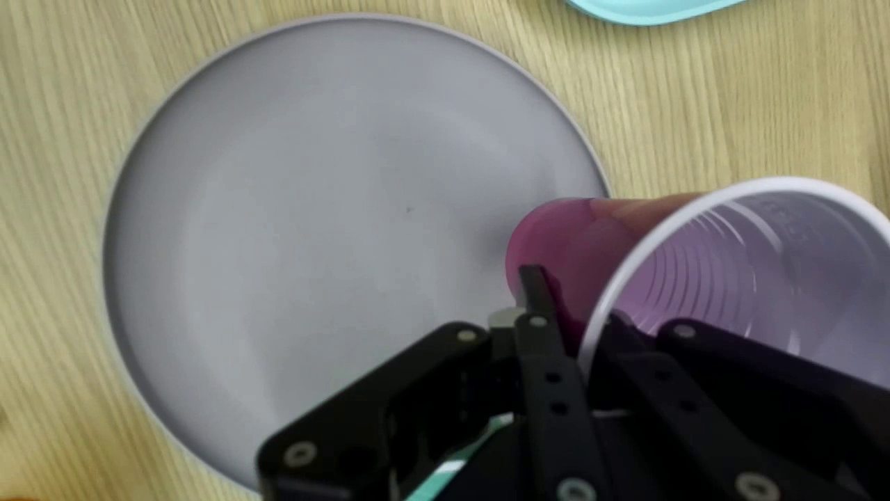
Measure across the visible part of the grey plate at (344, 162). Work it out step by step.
Real span ≈ 25.2 cm
Edge pixels: (121, 355), (519, 67)
Span in the image = √((519 - 121)² + (355 - 67)²) = 491 px
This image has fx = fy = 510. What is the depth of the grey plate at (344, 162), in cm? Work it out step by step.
Distance = focal length · real span / span in the image = 510 · 25.2 / 491 = 26.2 cm
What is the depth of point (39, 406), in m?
0.276
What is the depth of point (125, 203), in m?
0.256
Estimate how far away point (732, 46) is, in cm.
26.8
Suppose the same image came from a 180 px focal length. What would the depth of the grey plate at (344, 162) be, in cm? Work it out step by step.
Distance = focal length · real span / span in the image = 180 · 25.2 / 491 = 9.2 cm
